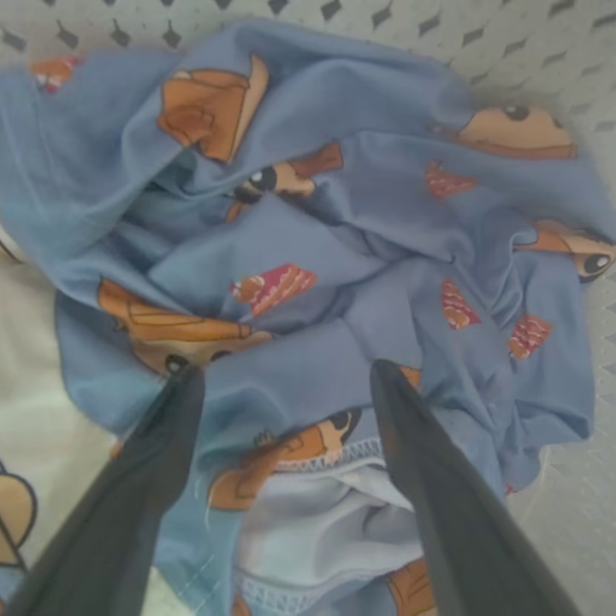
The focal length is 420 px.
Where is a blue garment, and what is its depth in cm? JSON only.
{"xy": [268, 182], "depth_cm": 10.9}
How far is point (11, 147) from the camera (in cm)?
9.0
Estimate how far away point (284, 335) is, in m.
0.109
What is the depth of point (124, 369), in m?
0.110
